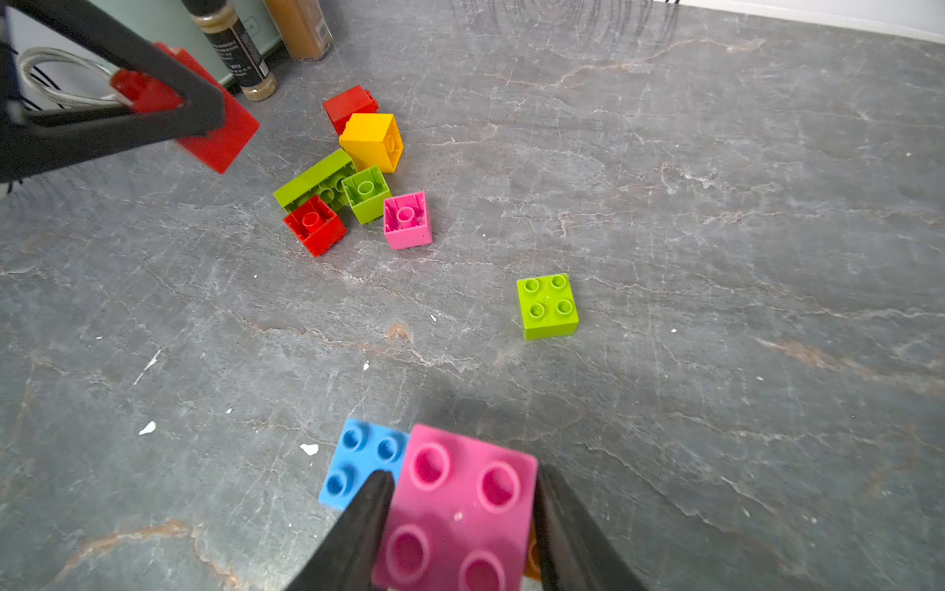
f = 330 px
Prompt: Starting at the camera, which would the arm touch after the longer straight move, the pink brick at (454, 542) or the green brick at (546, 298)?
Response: The green brick.

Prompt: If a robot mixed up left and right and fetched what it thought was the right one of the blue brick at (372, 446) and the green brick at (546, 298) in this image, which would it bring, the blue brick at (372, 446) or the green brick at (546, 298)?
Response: The blue brick.

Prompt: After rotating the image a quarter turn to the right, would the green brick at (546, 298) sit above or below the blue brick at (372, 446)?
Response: Below.

